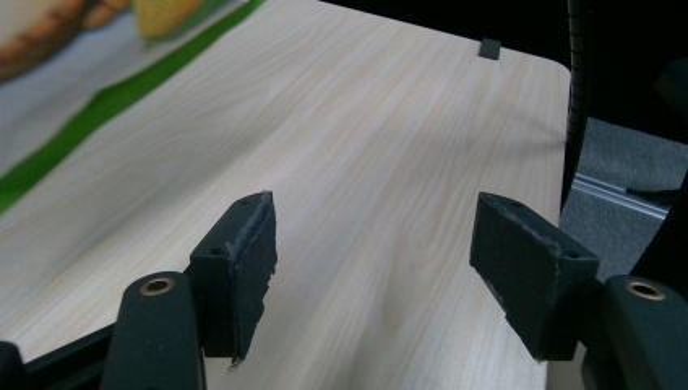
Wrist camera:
The estimated distance from the surface at (378, 218) to the surface at (234, 244) is 14 centimeters.
The estimated distance from the surface at (536, 132) to the surface at (148, 148) is 29 centimeters.
The estimated distance from the surface at (213, 189) to the surface at (559, 150) is 25 centimeters.
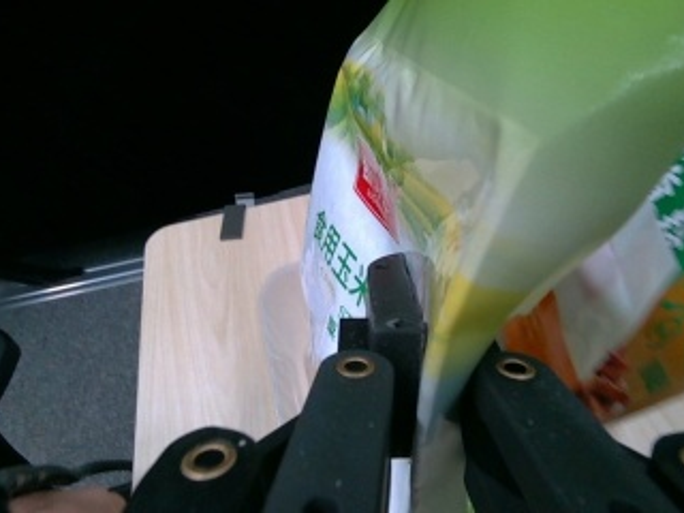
The estimated distance from the surface at (236, 315) to the surface at (648, 390) is 30 centimeters.
The estimated distance from the surface at (174, 302) to the surface at (661, 340) is 36 centimeters.
The estimated distance from the surface at (674, 238) to the surface at (127, 458) is 104 centimeters.
